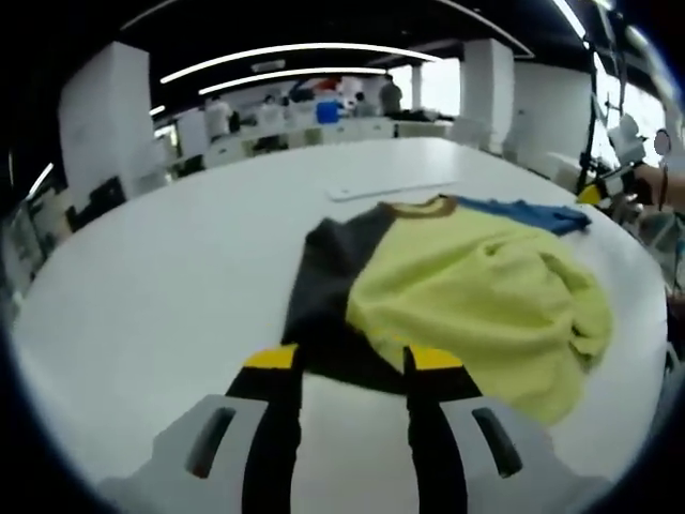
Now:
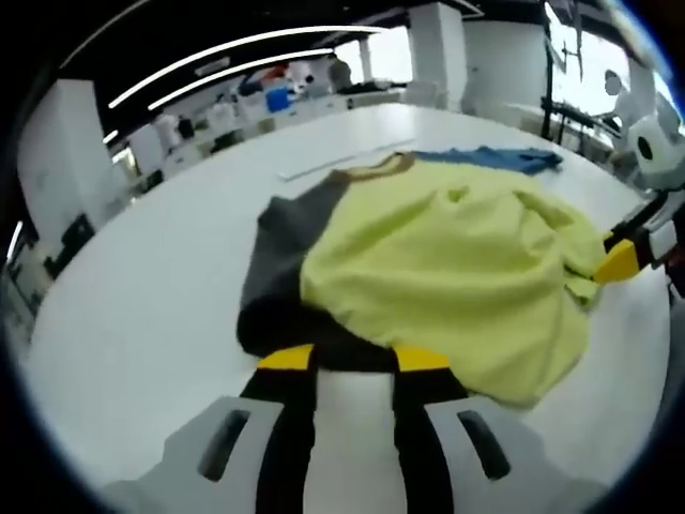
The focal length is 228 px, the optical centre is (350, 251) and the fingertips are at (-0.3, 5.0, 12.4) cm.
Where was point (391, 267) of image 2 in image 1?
[426, 306]
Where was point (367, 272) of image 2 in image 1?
[405, 308]
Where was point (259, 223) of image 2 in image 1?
[307, 240]
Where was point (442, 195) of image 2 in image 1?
[479, 247]
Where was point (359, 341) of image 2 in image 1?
[387, 366]
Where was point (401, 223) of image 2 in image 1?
[440, 267]
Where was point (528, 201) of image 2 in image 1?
[552, 265]
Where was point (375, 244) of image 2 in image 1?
[414, 283]
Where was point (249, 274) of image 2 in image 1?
[296, 289]
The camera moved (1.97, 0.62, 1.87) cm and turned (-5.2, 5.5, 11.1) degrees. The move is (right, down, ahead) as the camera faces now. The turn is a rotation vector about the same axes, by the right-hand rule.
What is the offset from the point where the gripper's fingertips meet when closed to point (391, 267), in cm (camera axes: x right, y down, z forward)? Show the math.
Match in image 1: (426, 306)
Lens distortion: too large to triangulate
Depth by eye ≈ 14.7 cm
Right of the camera = (x − centre x) × depth ÷ focal length = (391 − 350) × 14.7 ÷ 228 = 2.6 cm
Down from the camera = (y − centre y) × depth ÷ focal length = (267 − 251) × 14.7 ÷ 228 = 1.0 cm
From the fingertips = (right, down, depth) − fingertips = (2.6, 1.0, 14.7) − (-0.3, 5.0, 12.4) = (2.9, -4.0, 2.3) cm
Is that point where the fingertips would close? no
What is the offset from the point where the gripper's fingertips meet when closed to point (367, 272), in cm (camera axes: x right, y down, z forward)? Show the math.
Match in image 1: (405, 308)
Lens distortion: too large to triangulate
Depth by eye ≈ 13.6 cm
Right of the camera = (x − centre x) × depth ÷ focal length = (367 − 350) × 13.6 ÷ 228 = 1.0 cm
Down from the camera = (y − centre y) × depth ÷ focal length = (272 − 251) × 13.6 ÷ 228 = 1.3 cm
From the fingertips = (right, down, depth) − fingertips = (1.0, 1.3, 13.6) − (-0.3, 5.0, 12.4) = (1.3, -3.7, 1.2) cm
Is that point where the fingertips would close? no
